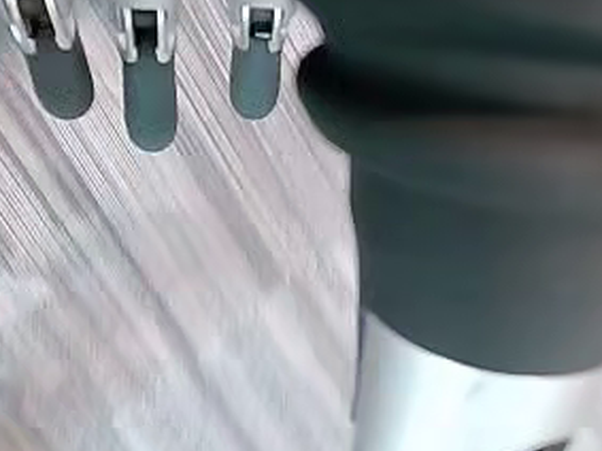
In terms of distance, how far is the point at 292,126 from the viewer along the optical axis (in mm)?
693

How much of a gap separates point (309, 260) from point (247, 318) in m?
0.10

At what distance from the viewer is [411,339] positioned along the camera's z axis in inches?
3.09

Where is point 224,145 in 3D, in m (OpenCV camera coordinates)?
(-0.080, -0.082, 0.665)

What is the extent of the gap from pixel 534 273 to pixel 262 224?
0.64 m

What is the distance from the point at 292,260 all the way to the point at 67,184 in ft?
0.85

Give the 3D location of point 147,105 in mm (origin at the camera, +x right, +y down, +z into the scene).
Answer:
(-44, -34, 183)

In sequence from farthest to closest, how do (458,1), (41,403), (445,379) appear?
(41,403), (445,379), (458,1)

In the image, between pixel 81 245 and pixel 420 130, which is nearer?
pixel 420 130

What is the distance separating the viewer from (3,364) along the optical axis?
0.55 meters

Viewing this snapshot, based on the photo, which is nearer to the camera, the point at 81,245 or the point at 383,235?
the point at 383,235

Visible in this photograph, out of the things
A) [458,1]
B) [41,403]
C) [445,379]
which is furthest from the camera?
[41,403]

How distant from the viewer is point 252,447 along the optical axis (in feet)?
2.19

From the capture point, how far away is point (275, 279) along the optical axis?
704mm

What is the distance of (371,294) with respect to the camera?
82mm

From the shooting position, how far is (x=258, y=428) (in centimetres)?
67.3

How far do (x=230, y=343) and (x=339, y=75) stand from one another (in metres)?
0.62

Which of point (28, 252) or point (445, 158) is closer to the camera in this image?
point (445, 158)

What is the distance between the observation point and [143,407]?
0.61 metres

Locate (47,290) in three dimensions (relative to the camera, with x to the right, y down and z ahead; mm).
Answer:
(-236, 60, 577)

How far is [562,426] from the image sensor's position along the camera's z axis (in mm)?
81

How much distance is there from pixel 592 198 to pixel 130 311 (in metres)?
0.59

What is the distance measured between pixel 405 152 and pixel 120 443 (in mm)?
604
